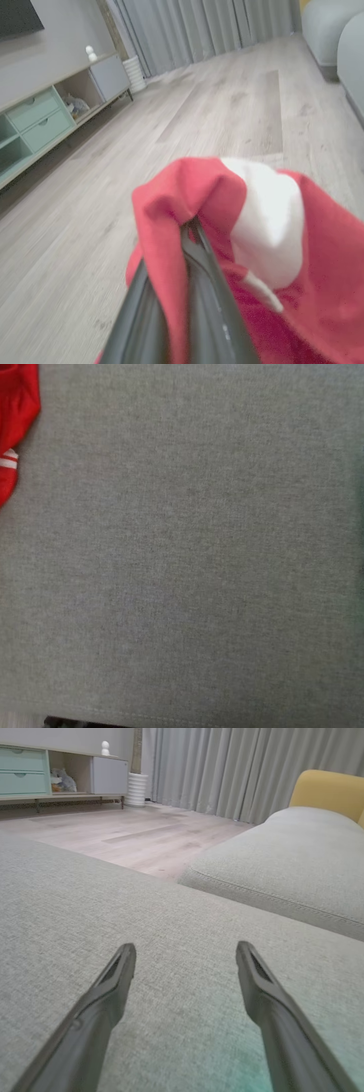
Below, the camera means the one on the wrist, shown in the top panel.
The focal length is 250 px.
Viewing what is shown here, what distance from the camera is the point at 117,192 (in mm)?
1192

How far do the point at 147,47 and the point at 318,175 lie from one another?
3156mm

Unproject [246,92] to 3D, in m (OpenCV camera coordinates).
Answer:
(0.445, -0.622, 1.737)

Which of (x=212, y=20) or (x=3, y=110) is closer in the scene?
(x=3, y=110)

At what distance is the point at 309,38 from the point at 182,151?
1244 millimetres

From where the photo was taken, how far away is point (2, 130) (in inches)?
59.22

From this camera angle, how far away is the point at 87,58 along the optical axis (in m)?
2.549

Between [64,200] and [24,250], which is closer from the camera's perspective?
[24,250]

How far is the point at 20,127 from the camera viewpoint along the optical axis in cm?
150.8

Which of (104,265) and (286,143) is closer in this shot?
(104,265)

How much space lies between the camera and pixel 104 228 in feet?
3.252

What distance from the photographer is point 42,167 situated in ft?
6.236

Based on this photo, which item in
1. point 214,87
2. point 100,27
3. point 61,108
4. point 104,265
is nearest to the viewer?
point 104,265

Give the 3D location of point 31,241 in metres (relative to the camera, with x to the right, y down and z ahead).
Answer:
(-0.682, 0.269, 1.085)

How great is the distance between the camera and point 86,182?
1408 millimetres

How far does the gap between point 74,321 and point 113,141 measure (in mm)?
1357

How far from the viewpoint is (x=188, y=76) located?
8.881 ft

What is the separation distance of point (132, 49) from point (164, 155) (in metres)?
2.659

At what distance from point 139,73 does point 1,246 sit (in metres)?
2.362

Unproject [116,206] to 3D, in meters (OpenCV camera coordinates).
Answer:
(-0.294, 0.110, 1.095)

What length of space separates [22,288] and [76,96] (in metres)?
1.884

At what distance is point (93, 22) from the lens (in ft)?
8.804

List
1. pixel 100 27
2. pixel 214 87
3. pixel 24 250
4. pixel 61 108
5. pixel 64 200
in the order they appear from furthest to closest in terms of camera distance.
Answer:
pixel 100 27, pixel 214 87, pixel 61 108, pixel 64 200, pixel 24 250
